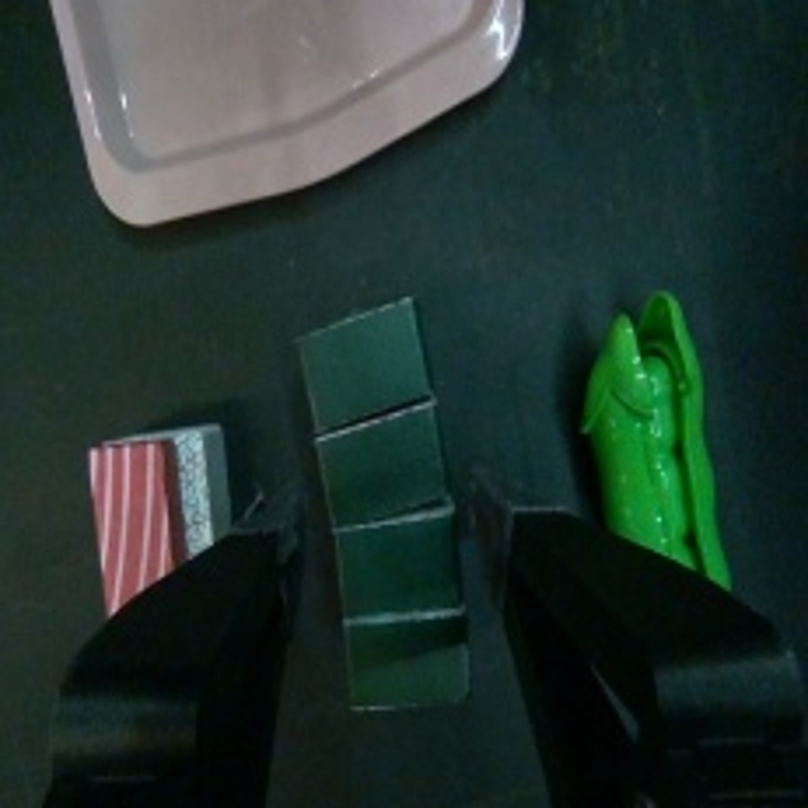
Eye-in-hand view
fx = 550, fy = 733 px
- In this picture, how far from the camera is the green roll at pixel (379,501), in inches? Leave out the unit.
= 6.3
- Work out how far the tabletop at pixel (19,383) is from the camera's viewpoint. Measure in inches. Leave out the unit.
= 7.8
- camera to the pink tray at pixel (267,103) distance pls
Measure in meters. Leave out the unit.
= 0.183
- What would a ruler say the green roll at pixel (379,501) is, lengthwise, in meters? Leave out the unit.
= 0.034
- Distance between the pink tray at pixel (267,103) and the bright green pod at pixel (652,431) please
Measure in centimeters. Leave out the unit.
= 14.5
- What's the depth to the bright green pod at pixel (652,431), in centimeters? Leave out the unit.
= 16.1
